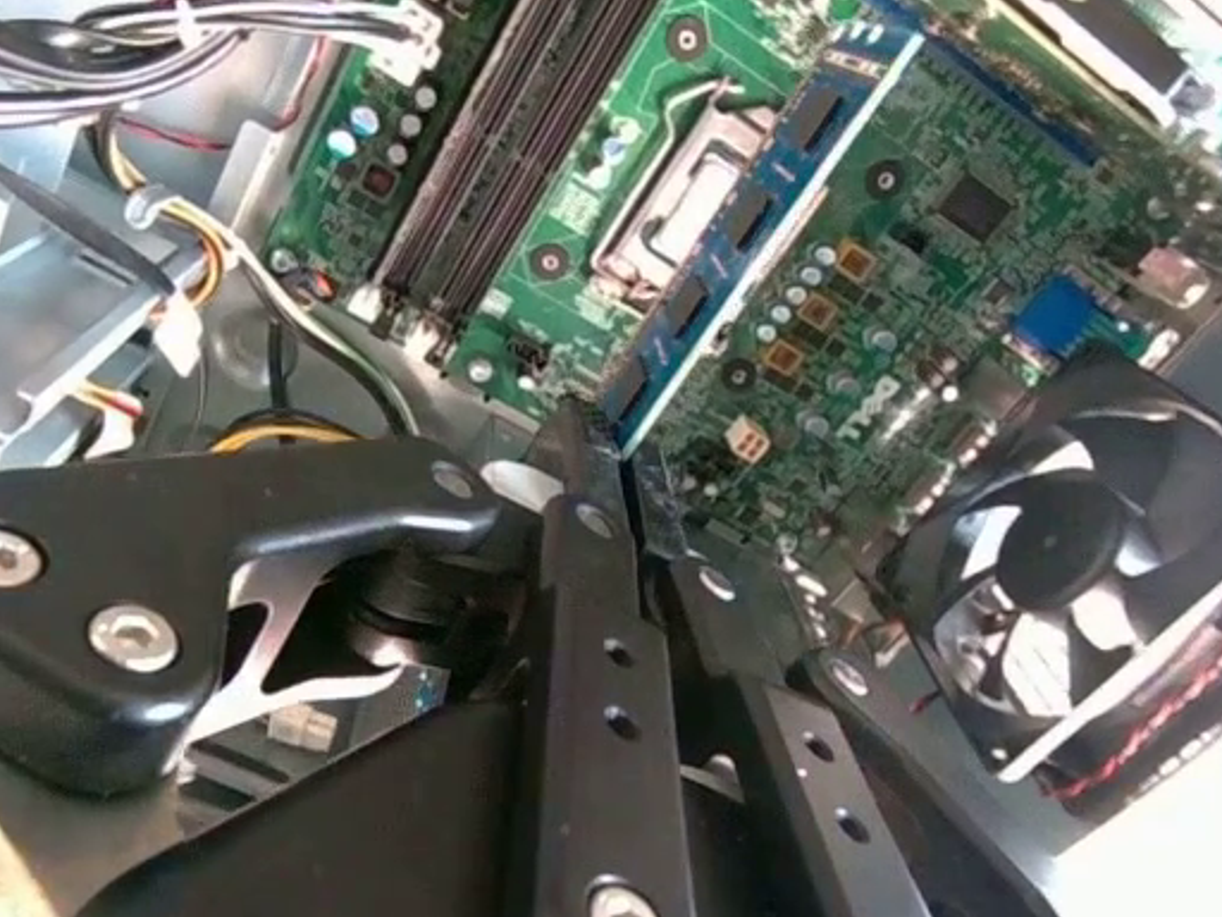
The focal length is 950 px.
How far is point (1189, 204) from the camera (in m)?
0.254
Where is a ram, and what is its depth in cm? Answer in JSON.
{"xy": [748, 259], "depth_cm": 15.3}
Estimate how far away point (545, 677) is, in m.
0.089
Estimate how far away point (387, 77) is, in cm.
27.2
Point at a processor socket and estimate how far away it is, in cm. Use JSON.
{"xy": [683, 163], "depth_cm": 28.1}
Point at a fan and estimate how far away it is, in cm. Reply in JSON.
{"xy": [1065, 562], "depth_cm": 23.5}
